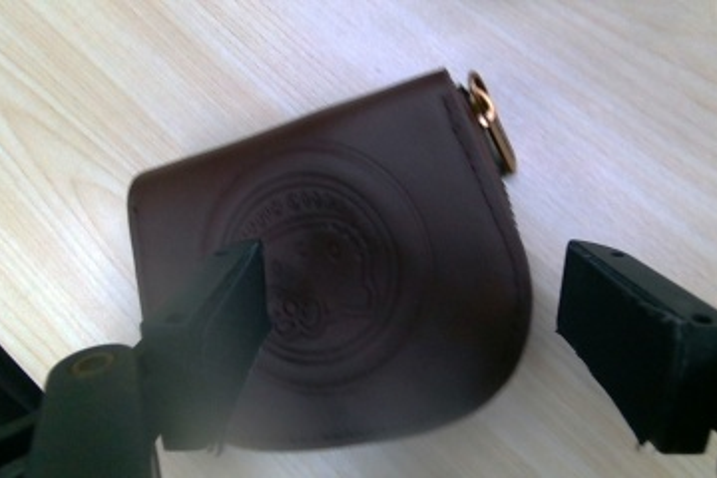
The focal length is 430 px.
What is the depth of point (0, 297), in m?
0.165
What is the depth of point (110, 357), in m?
0.065
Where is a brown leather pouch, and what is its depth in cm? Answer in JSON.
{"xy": [363, 190], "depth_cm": 10.4}
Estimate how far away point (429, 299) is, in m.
0.103
